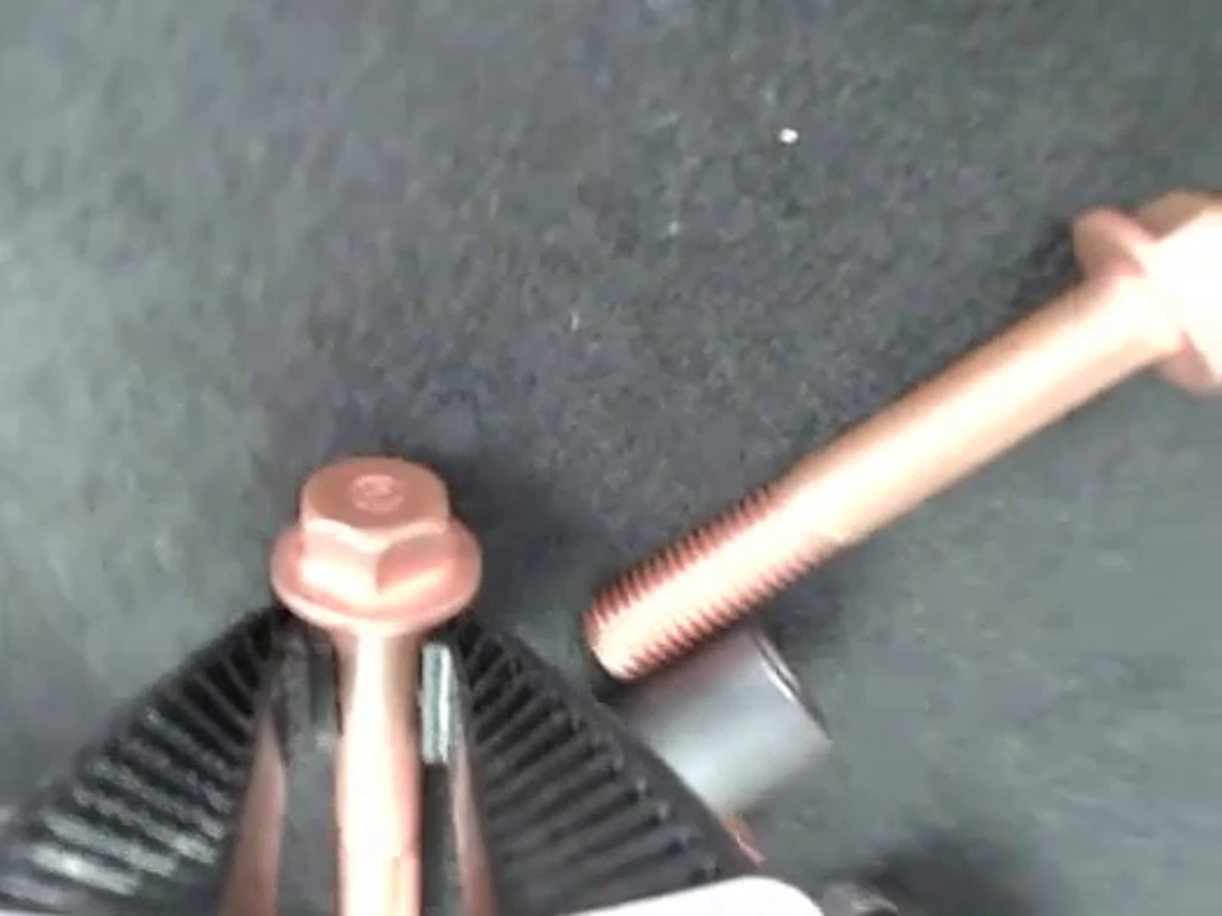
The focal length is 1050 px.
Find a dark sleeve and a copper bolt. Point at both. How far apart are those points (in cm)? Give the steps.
Dark sleeve: pixel (724, 717), depth ~ 13.9 cm
Copper bolt: pixel (376, 566), depth ~ 11.2 cm
Gap across the image ~ 4.9 cm
Depth gap = 13.9 - 11.2 = 2.7 cm
Distance = sqrt(gap across the image**2 + depth gap**2) = sqrt(4.9**2 + 2.7**2) = 5.6 cm
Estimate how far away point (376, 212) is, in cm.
12.0
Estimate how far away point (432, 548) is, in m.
0.114
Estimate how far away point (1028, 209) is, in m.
0.122
